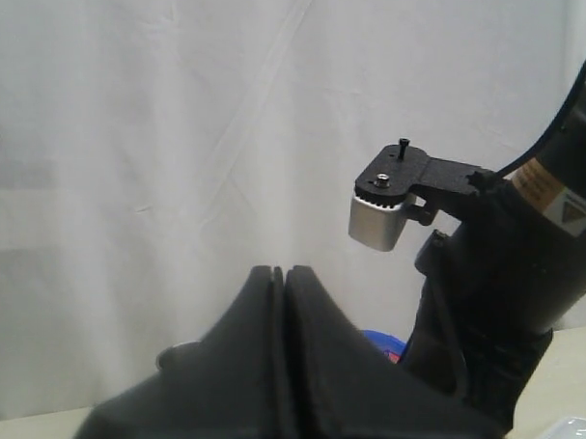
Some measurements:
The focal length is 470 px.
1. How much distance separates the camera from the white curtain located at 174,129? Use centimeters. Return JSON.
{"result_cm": 57.3}
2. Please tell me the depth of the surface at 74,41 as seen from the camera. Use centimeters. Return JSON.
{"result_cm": 51.9}
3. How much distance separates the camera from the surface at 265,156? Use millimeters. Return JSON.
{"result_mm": 618}
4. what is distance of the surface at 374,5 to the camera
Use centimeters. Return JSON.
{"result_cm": 62.8}
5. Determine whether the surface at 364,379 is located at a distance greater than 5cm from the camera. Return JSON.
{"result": true}
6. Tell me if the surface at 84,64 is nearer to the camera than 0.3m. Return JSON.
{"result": false}
